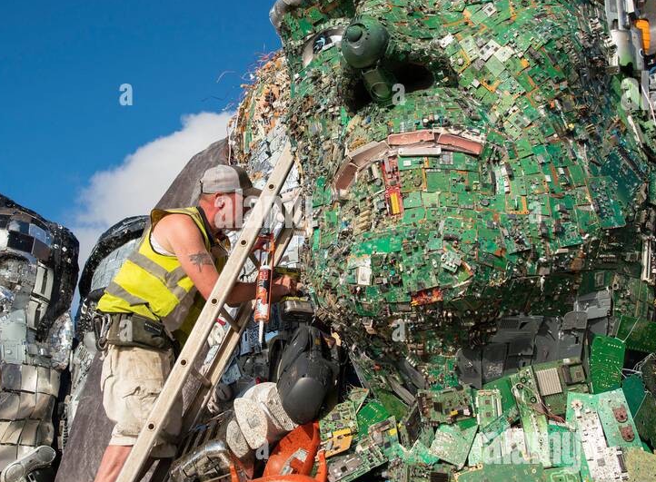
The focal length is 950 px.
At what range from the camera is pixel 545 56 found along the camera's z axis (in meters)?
4.82

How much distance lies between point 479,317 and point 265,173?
320 cm

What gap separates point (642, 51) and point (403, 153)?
190 centimetres

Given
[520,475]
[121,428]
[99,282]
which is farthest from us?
[99,282]

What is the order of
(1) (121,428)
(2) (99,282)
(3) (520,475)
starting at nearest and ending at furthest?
(3) (520,475) → (1) (121,428) → (2) (99,282)

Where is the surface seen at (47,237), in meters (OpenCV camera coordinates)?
(-2.41, -0.03, 8.06)

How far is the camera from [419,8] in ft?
16.8

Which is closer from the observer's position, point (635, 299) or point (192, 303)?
point (635, 299)

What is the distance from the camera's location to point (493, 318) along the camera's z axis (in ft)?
14.9

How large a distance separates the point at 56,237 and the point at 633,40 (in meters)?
5.00

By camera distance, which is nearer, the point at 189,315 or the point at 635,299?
the point at 635,299

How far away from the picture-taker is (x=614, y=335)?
4.64 metres

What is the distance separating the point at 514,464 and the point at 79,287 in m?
4.62

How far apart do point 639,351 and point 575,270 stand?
0.60 metres

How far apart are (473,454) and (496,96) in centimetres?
176

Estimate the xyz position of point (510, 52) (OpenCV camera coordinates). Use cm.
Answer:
(91, -95, 487)

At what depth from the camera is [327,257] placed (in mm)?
4690

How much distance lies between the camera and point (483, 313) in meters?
4.48

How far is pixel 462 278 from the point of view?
4.31m

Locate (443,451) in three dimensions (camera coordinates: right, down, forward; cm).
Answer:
(56, 102, 467)

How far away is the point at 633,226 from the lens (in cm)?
476

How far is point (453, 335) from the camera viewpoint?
4.55 metres

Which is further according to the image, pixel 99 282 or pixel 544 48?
pixel 99 282
